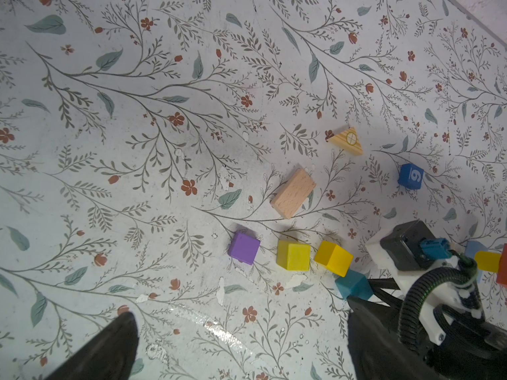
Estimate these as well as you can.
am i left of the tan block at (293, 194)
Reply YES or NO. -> YES
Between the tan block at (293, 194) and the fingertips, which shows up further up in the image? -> In the image, the tan block at (293, 194) appears further up.
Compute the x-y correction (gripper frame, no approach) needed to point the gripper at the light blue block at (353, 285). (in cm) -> The gripper should go 14 centimeters right and 14 centimeters down.
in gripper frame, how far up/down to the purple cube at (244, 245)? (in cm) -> For the arm to point straight at the purple cube at (244, 245), its up/down shift in the gripper's own frame is 8 centimeters down.
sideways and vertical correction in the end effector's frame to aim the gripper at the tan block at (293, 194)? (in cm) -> The sideways and vertical offset from the gripper's axis to the tan block at (293, 194) is 6 centimeters right and 4 centimeters down.
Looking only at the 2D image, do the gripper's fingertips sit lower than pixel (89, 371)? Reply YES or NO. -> NO.
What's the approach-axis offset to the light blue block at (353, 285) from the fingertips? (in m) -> Roughly 0.15 meters ahead of the tips.
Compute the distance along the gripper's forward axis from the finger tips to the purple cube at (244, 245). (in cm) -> That'd be 15 centimeters.
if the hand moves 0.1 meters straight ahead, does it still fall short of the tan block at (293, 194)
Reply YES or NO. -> YES
